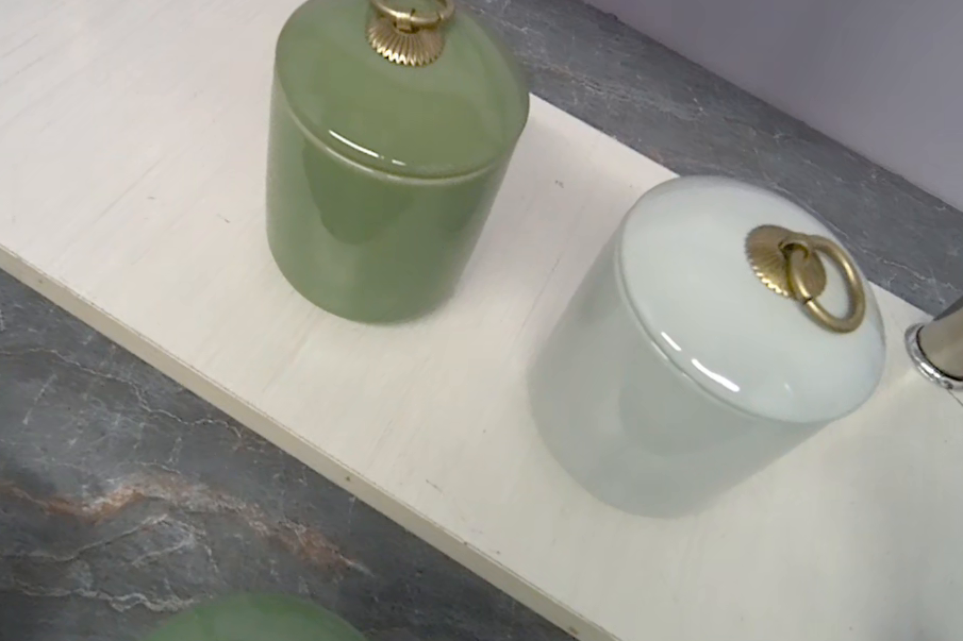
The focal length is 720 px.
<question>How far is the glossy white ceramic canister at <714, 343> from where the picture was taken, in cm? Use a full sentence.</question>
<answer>The glossy white ceramic canister at <714, 343> is at a depth of 17.4 cm.</answer>
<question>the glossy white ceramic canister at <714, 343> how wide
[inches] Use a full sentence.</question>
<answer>The physical width of the glossy white ceramic canister at <714, 343> comes out to 2.8 in.</answer>
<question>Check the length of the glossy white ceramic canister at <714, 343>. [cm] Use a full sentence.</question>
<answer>End to end, the glossy white ceramic canister at <714, 343> spans about 9.9 cm.</answer>
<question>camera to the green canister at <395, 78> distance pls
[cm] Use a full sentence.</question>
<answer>Measured from the camera, the green canister at <395, 78> is 19.3 cm away.</answer>
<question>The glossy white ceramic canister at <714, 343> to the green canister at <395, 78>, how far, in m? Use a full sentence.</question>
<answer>A straight line from the glossy white ceramic canister at <714, 343> to the green canister at <395, 78> would be 0.104 m long.</answer>
